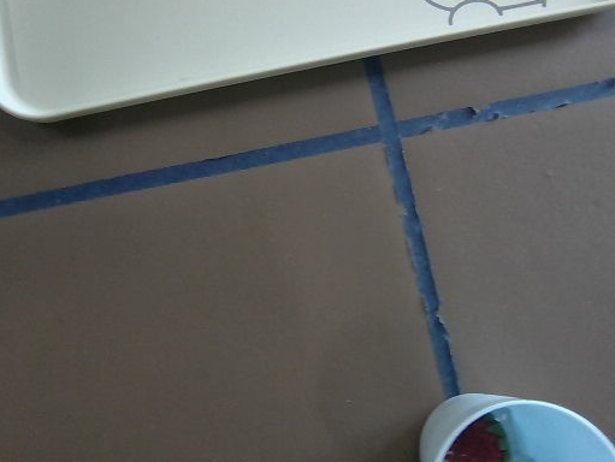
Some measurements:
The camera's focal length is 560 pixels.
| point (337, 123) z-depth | 312 millimeters |
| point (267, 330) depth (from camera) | 300 millimeters |
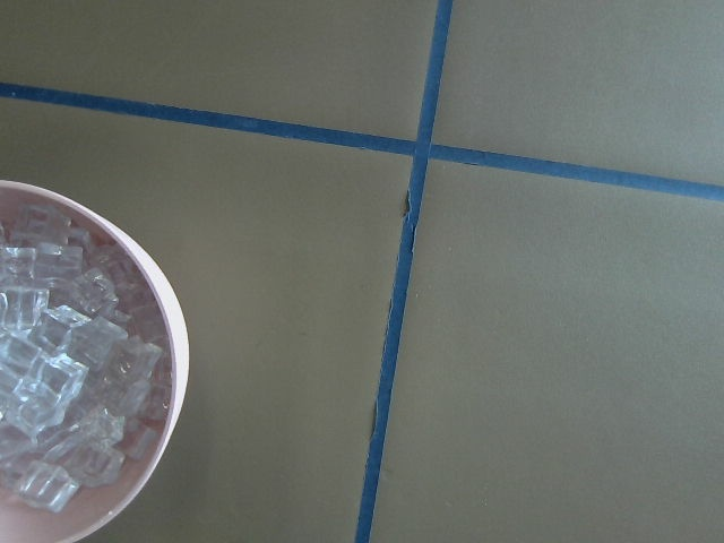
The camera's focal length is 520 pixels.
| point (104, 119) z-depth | 367 millimeters |
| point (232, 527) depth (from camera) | 376 millimeters |
